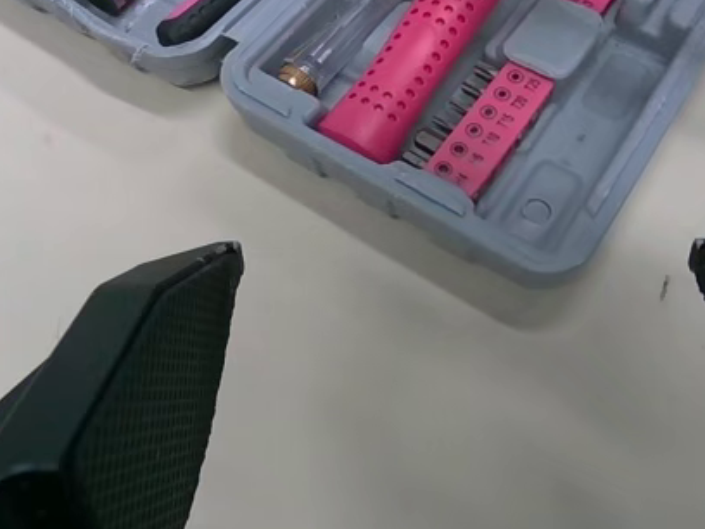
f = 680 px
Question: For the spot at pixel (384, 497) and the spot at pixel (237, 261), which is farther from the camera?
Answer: spot at pixel (384, 497)

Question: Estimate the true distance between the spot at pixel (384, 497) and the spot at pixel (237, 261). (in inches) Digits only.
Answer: 3.2

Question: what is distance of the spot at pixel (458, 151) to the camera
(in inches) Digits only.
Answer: 7.1

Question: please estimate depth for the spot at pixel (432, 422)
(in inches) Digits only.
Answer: 6.5

